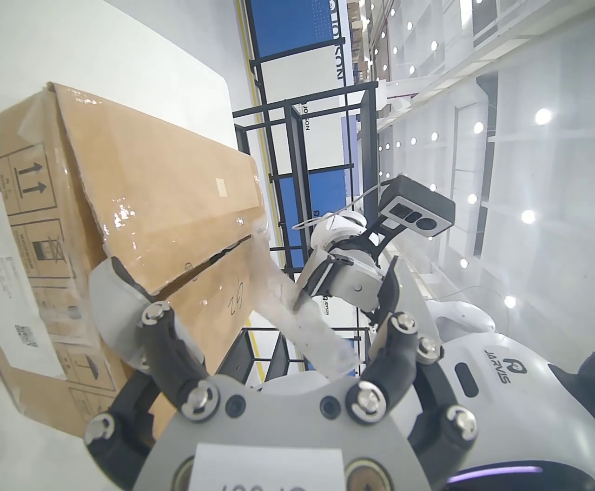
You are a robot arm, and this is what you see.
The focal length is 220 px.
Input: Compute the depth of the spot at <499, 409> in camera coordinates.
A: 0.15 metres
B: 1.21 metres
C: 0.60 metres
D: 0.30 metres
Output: D
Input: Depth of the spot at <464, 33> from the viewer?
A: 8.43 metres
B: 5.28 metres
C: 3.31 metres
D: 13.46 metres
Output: C
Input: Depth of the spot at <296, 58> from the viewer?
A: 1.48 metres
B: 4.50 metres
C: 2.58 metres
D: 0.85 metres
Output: C
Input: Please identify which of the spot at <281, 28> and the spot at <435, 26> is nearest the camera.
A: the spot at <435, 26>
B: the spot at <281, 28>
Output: B
